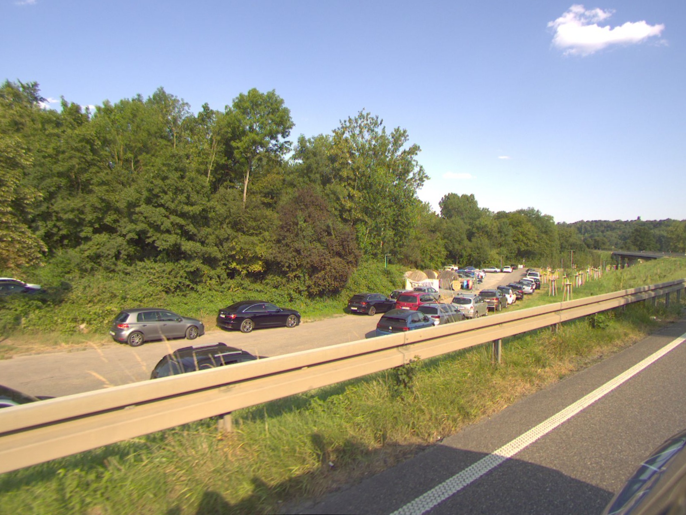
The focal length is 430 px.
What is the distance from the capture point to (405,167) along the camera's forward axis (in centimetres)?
5397

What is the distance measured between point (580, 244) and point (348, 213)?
94.7 feet

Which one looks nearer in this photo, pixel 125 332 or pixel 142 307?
pixel 125 332

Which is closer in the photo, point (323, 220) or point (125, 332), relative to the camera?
point (125, 332)

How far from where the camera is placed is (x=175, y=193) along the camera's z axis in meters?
31.5

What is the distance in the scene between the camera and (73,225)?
92.0 feet

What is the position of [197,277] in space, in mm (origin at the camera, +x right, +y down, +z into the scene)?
(-10398, 1371, 29866)

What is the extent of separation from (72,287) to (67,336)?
4.52 metres

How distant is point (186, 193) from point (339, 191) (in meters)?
15.2

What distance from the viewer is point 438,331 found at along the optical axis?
79.1ft

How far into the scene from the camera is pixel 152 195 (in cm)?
2663

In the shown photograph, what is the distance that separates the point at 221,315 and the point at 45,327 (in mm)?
7816

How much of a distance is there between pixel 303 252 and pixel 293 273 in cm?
203

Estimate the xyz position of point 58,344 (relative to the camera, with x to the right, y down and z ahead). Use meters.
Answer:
(-12.00, 3.53, 17.19)

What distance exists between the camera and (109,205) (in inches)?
1157

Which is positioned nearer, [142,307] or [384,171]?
[142,307]

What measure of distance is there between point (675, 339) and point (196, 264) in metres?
25.8

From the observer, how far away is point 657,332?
8.78 metres

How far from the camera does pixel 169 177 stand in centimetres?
2663

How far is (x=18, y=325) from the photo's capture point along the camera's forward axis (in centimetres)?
1780

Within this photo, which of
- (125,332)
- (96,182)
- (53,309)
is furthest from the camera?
(96,182)

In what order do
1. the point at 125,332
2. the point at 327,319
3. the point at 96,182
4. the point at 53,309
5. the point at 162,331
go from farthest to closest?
the point at 96,182 → the point at 327,319 → the point at 53,309 → the point at 162,331 → the point at 125,332

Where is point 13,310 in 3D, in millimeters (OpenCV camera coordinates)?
(-15338, 2368, 18772)
